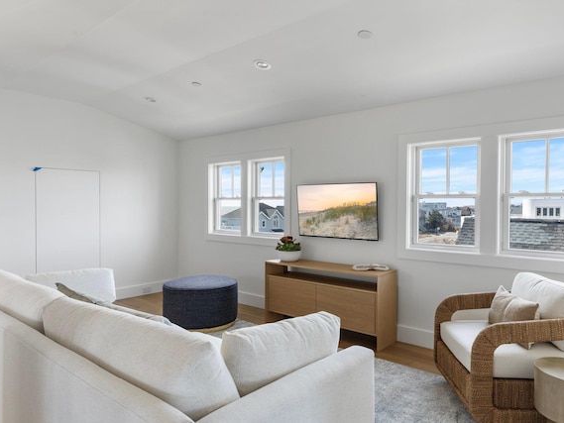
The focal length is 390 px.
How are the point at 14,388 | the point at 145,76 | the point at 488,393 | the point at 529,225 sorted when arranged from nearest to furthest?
1. the point at 14,388
2. the point at 488,393
3. the point at 529,225
4. the point at 145,76

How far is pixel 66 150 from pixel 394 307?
451 cm

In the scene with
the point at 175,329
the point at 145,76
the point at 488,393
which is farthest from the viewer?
the point at 145,76

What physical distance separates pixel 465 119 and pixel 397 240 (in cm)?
131

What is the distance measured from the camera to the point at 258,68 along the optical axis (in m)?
3.63

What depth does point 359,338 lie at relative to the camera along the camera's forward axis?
3970 millimetres

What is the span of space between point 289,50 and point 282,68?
338mm

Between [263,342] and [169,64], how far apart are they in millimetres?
3152

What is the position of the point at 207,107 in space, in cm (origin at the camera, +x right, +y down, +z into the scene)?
(-91, -128, 475)

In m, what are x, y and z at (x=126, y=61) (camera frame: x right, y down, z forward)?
(-1.51, -1.46, 3.78)

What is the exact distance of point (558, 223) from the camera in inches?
124

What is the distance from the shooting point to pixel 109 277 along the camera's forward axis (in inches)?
137

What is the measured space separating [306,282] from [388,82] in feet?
7.07

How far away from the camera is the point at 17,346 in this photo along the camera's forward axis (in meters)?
1.70

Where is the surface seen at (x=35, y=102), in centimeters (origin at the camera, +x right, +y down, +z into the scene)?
(-306, -135, 485)

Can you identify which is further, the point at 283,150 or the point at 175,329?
the point at 283,150

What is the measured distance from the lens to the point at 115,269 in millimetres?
5609

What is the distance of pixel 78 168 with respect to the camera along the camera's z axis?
5.21 metres

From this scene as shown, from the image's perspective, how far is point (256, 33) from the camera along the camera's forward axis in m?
3.03

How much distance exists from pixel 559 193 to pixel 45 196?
5.57m

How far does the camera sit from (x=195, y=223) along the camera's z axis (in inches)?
240

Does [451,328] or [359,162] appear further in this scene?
[359,162]

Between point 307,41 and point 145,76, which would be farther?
point 145,76
